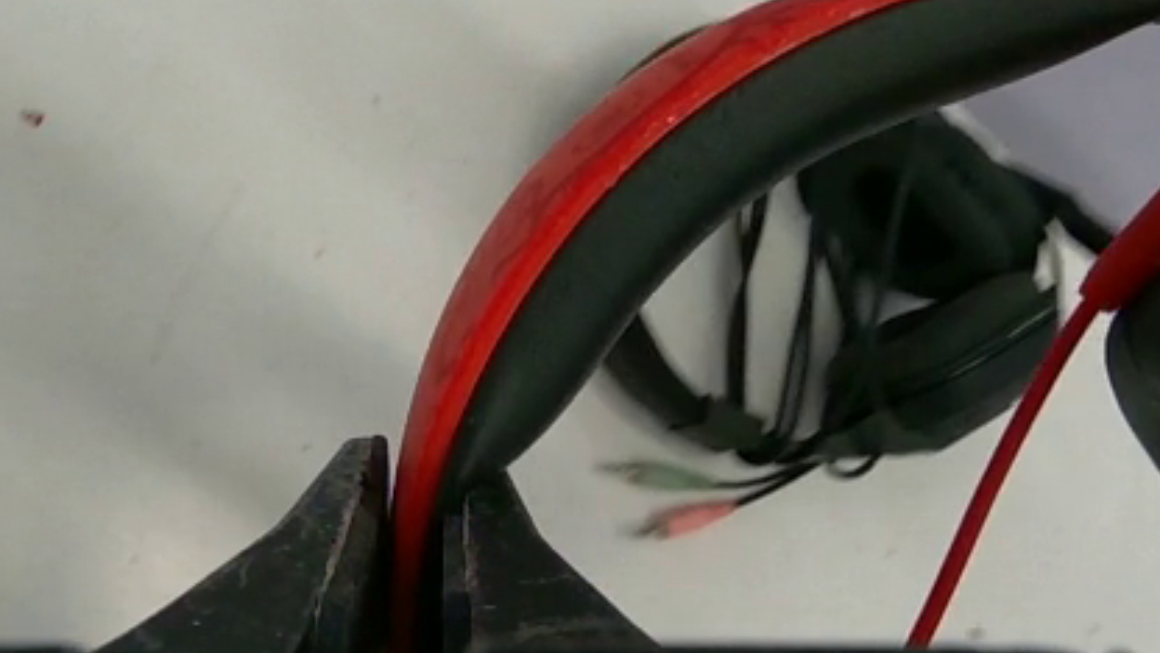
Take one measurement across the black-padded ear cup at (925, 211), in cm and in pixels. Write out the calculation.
Physical size: about 6.1 cm
Opposite edges: (856, 269), (989, 158)
Size in the image = sqrt((989 - 856)^2 + (269 - 158)^2) = 173 px
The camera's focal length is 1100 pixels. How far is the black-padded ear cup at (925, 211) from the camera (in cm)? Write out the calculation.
Depth = focal length * physical size / size in the image = 1100 * 6.1 / 173 = 38.8 cm
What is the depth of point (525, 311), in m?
0.111
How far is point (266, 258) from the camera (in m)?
0.349
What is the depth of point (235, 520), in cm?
32.7
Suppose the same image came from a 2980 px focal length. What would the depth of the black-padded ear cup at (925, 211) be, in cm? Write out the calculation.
Depth = focal length * physical size / size in the image = 2980 * 6.1 / 173 = 105.1 cm
